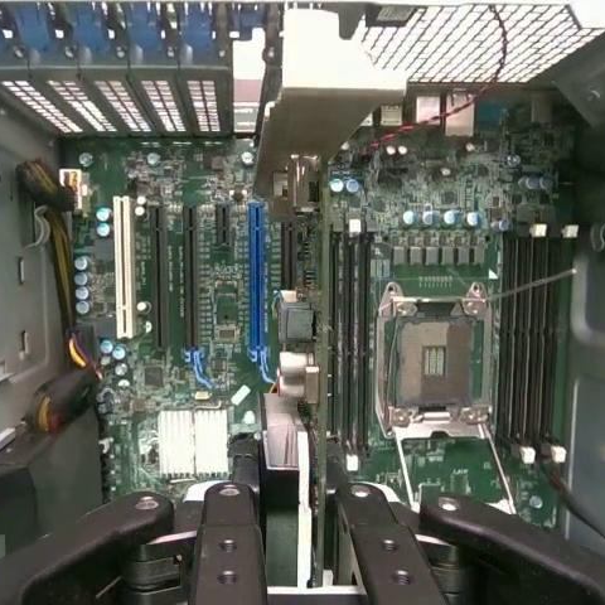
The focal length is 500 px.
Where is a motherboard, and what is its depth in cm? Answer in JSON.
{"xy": [426, 240], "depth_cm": 31.8}
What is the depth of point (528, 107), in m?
0.296
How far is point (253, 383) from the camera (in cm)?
32.1
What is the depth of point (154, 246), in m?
0.309
